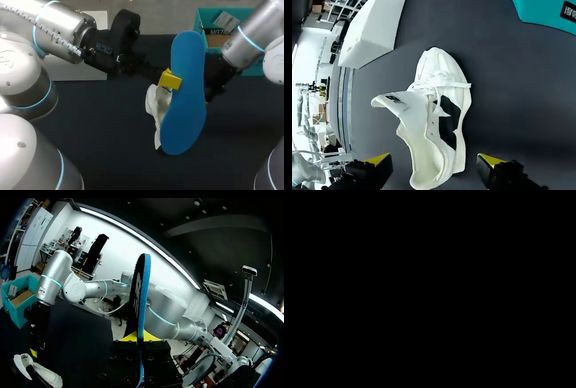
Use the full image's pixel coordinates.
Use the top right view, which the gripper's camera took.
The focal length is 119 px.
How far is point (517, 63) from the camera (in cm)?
17.7
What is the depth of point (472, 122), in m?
0.239
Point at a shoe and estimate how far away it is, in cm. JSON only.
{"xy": [437, 143], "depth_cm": 17.7}
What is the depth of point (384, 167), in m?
0.089
